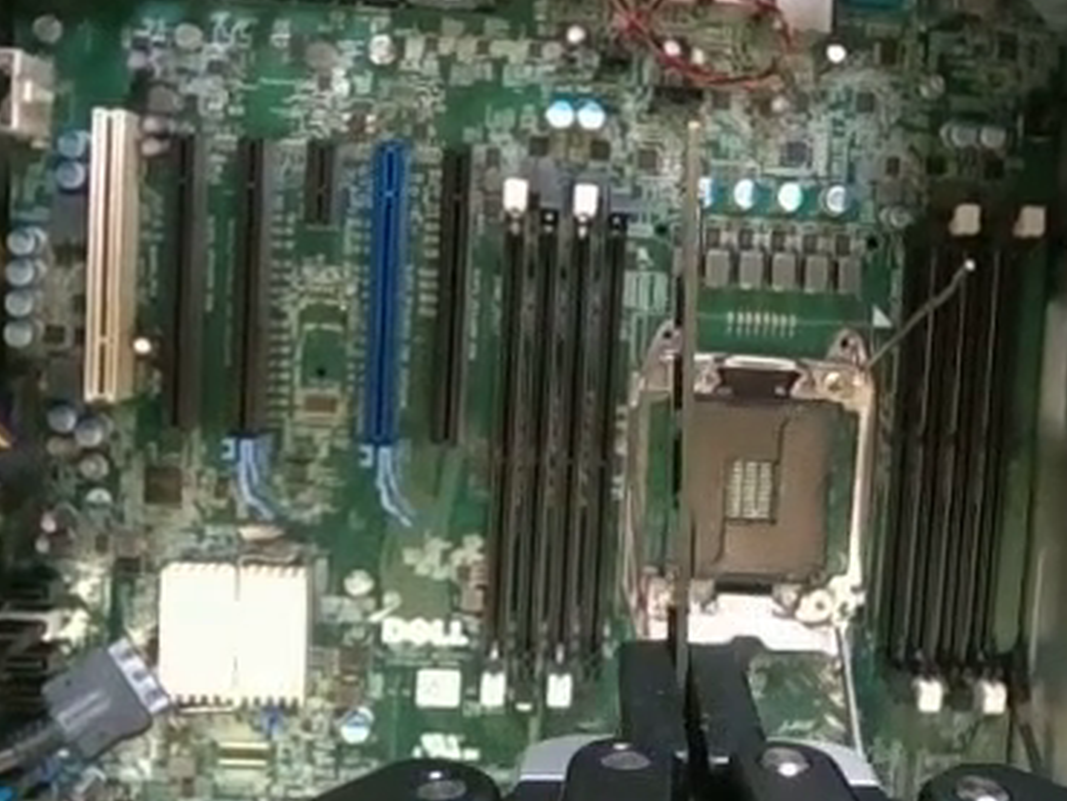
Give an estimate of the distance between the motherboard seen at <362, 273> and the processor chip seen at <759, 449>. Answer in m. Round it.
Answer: 0.14m
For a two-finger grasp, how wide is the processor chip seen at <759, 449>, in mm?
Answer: 45mm
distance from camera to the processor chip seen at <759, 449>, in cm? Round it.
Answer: 36cm
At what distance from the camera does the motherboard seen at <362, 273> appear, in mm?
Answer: 353mm
